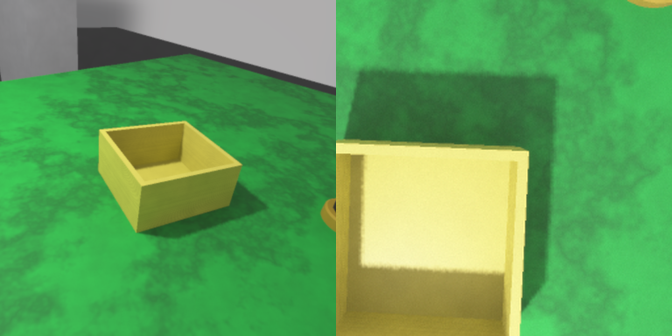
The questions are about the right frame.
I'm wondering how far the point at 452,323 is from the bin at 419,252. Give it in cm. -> 7.0 centimetres
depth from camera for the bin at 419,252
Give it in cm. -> 47.1 centimetres
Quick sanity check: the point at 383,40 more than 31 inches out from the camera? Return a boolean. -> false
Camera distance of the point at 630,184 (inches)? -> 18.9 inches
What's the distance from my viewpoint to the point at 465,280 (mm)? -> 476 millimetres
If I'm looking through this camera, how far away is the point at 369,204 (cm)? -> 46.5 centimetres
